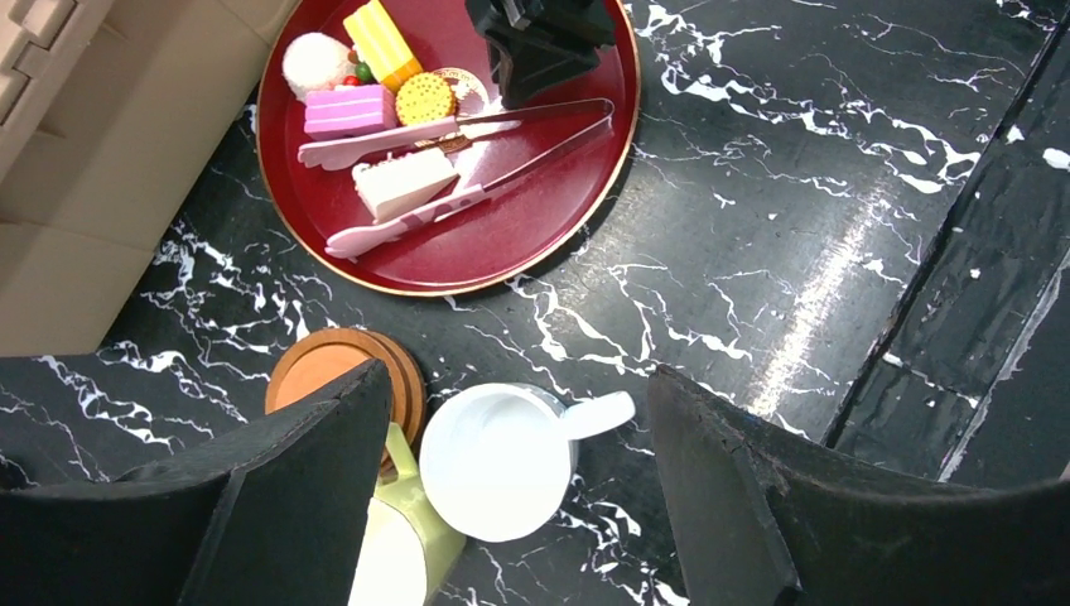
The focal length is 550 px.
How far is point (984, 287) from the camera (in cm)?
35.0
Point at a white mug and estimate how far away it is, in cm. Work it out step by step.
Position in the image: (500, 451)
Opposite edges: (457, 394), (568, 483)
Apparent size = sqrt((568 - 457)^2 + (483 - 394)^2) = 142 px
True size: about 8.0 cm
Depth = focal length * true size / apparent size = 550 * 8.0 / 142 = 31.0 cm
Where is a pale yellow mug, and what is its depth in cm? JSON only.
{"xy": [410, 548], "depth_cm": 28.6}
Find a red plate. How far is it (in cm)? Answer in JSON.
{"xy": [470, 251], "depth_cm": 41.3}
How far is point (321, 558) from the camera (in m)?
0.100
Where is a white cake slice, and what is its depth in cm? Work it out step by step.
Position in the image: (403, 182)
Opposite edges: (362, 198), (448, 159)
Apparent size = sqrt((448 - 362)^2 + (198 - 159)^2) = 94 px
True size: about 7.2 cm
Depth = focal length * true size / apparent size = 550 * 7.2 / 94 = 42.1 cm
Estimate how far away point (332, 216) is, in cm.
43.7
